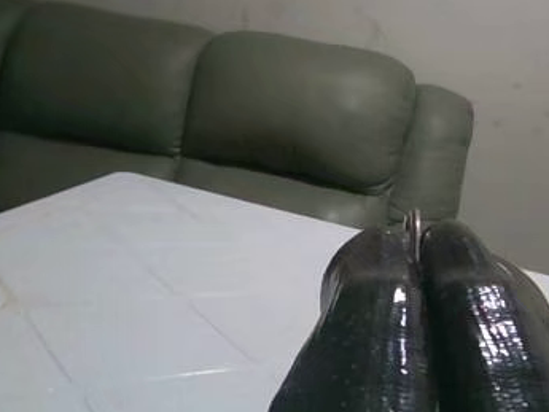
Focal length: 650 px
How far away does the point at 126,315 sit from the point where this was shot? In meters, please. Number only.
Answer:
0.467
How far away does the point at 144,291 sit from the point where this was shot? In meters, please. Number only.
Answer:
0.512
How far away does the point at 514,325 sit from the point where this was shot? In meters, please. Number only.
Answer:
0.066
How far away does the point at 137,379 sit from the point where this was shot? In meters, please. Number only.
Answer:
0.388
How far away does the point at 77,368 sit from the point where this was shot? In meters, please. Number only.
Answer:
0.391
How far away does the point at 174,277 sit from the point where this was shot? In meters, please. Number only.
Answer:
0.550
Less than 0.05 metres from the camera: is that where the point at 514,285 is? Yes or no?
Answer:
no
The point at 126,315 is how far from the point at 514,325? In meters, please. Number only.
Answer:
0.426
